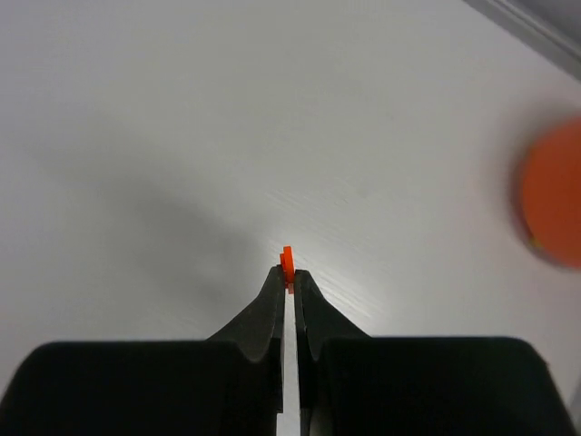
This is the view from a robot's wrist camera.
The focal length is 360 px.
For the spot at pixel (122, 111) and the spot at pixel (545, 125), which is farther from the camera?
Answer:
The spot at pixel (545, 125) is deeper.
Tell me how far into the scene the spot at pixel (193, 112) sits, measured from the camera.
Answer:
About 0.296 meters.
Where along the depth axis is the spot at pixel (184, 21), counting from the camera?
Answer:
That's 0.299 meters.
